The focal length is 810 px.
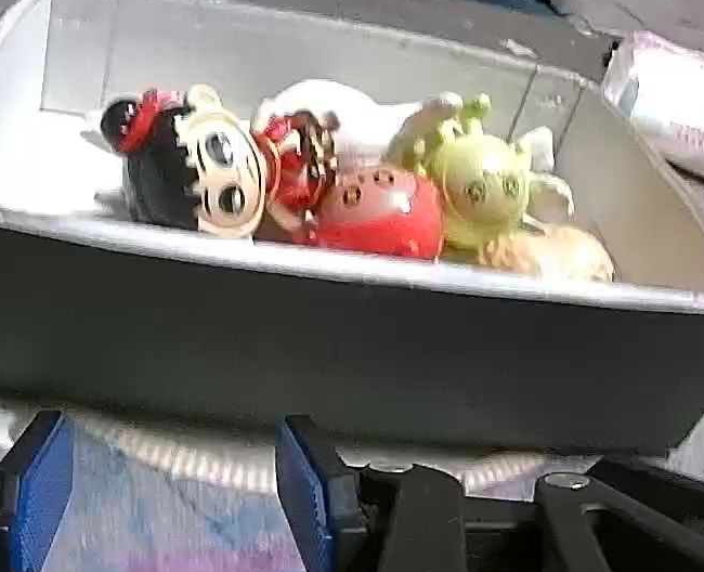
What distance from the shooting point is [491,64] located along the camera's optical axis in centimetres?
39.6

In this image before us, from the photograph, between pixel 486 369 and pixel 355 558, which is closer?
pixel 355 558

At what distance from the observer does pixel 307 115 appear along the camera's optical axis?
1.055ft

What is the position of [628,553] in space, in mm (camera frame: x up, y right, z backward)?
(-32, 35, -92)

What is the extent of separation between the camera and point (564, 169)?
418 millimetres

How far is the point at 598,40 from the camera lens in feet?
2.34

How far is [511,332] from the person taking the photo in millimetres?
243

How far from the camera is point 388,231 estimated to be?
0.971ft

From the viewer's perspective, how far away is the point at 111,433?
244mm

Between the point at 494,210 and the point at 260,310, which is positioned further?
the point at 494,210

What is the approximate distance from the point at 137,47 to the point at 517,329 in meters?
0.23

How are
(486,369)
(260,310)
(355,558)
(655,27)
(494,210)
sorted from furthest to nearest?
1. (655,27)
2. (494,210)
3. (486,369)
4. (260,310)
5. (355,558)

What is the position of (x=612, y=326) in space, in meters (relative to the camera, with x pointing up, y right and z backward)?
(-0.014, 0.084, -0.249)

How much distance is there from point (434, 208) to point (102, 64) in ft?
0.58

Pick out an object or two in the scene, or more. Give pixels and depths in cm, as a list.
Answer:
- green spiky toy (480, 174): 34.0 cm
- tan toy (556, 250): 31.2 cm
- red round toy (382, 212): 29.5 cm
- black-haired doll (204, 174): 28.1 cm

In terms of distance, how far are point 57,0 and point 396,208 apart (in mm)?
188

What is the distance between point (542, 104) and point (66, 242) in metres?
0.28

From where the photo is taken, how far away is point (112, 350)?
0.23 m
